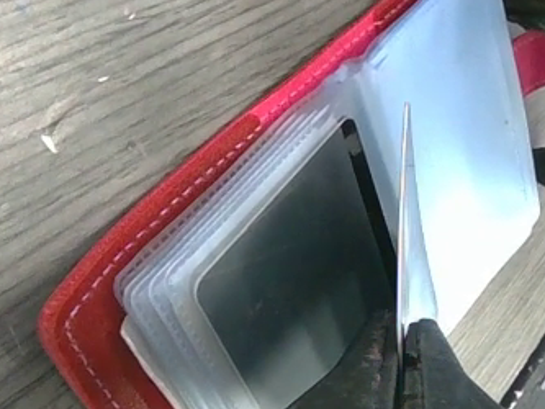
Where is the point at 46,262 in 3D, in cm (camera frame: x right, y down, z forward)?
(-3.4, 0.9, 11.7)

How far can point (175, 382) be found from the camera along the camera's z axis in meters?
0.13

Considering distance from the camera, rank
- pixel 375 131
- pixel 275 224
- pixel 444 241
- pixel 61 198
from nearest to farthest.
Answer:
pixel 61 198 → pixel 275 224 → pixel 375 131 → pixel 444 241

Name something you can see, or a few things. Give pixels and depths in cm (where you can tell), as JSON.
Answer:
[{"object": "open red card holder", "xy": [77, 321], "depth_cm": 11.9}, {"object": "credit card", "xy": [409, 221]}]

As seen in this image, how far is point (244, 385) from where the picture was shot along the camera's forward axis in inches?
5.36

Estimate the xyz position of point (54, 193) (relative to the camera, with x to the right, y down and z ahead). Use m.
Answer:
(-0.033, -0.001, 0.117)

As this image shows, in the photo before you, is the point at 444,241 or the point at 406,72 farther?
the point at 444,241

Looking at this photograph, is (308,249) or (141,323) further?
(308,249)

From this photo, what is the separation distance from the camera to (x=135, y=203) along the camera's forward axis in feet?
0.42

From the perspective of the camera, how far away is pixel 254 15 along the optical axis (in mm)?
141

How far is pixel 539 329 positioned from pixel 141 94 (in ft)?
0.73

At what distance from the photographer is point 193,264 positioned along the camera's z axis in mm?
125

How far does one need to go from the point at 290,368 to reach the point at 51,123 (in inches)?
2.59

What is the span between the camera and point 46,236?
0.12 metres

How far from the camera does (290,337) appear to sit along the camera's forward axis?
0.472 ft

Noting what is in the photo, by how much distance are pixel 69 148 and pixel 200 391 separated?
0.157 ft

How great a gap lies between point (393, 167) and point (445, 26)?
39 mm

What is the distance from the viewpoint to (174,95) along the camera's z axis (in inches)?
5.13
